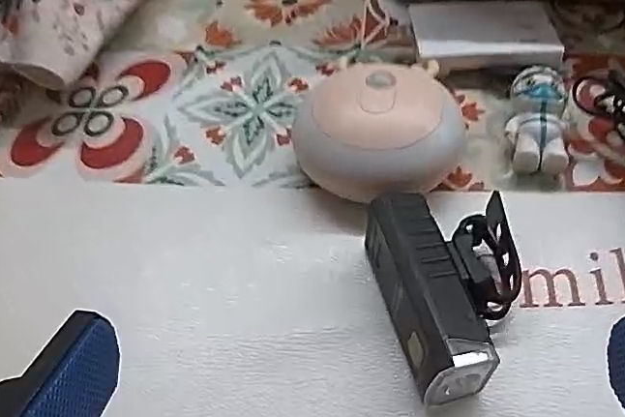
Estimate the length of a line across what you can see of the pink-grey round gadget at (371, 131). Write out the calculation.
Actual span ≈ 6.8 cm
Edges: (293, 147), (462, 114)
Span in pixels = √((462 − 293)² + (147 − 114)²) = 172 px
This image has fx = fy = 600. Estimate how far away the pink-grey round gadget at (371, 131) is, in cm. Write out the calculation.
Depth = focal length × actual span ÷ span in pixels = 600 × 6.8 ÷ 172 = 23.7 cm
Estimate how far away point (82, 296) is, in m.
0.21
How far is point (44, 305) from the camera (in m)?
0.20
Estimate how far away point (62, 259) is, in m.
0.22
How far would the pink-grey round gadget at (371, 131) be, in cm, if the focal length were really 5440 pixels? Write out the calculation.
Depth = focal length × actual span ÷ span in pixels = 5440 × 6.8 ÷ 172 = 215.1 cm
